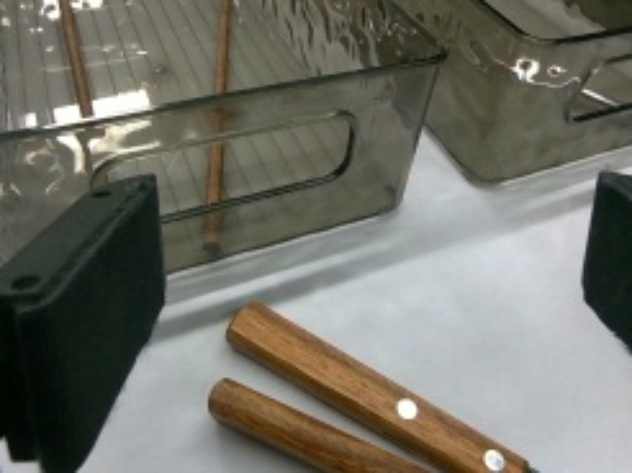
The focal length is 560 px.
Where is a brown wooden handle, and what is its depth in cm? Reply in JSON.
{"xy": [265, 338], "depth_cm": 17.7}
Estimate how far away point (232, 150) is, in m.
0.25
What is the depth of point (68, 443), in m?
0.07
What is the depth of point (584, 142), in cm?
26.3
